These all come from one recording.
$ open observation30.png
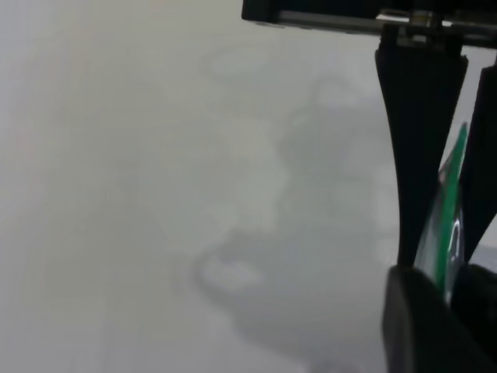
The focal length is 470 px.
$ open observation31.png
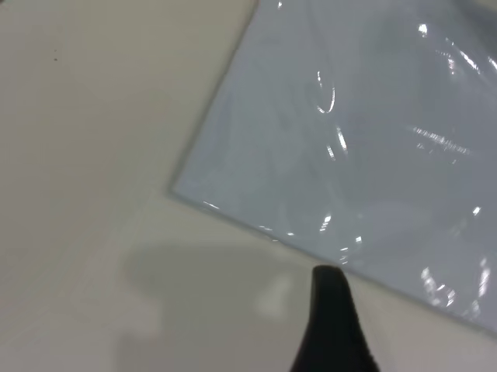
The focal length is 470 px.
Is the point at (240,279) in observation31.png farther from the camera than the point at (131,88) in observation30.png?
no

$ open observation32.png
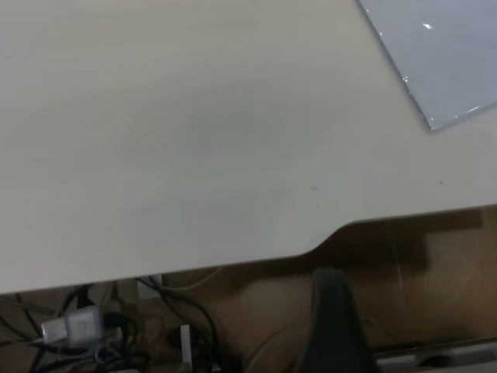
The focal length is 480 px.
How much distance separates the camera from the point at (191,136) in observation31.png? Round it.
~34cm

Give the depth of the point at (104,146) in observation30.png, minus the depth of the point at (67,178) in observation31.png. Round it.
6cm

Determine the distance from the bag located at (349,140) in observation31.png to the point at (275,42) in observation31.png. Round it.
~9cm

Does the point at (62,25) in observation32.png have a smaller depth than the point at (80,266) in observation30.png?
no

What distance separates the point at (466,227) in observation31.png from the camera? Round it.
~33cm

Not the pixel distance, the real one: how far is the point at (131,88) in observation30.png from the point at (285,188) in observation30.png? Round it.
~17cm

